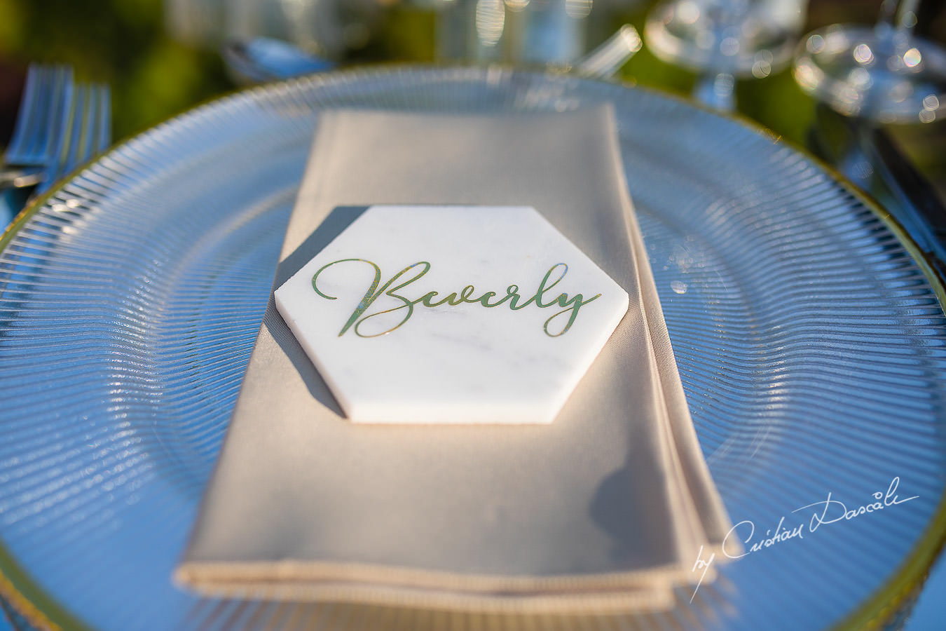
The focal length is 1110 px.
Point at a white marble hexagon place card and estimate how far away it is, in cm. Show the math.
Pixel: (451, 316)
Edges: (281, 313), (621, 316)
Size in pixels = √((621 − 281)² + (316 − 313)²) = 340 px
Real size ≈ 9.6 cm
Distance = focal length × real size / size in pixels = 1110 × 9.6 / 340 = 31.3 cm
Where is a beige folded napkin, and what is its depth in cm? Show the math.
Pixel: (464, 482)
Edges: (403, 603), (558, 114)
Size in pixels = √((558 − 403)² + (603 − 114)²) = 513 px
Real size ≈ 12.9 cm
Distance = focal length × real size / size in pixels = 1110 × 12.9 / 513 = 27.9 cm
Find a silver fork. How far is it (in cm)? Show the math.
Pixel: (83, 132)
Edges: (35, 195), (106, 85)
Size in pixels = √((106 − 35)² + (195 − 85)²) = 131 px
Real size ≈ 5.4 cm
Distance = focal length × real size / size in pixels = 1110 × 5.4 / 131 = 45.8 cm
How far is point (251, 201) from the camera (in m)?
0.389
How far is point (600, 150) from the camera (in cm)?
38.5
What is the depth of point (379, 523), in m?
0.266
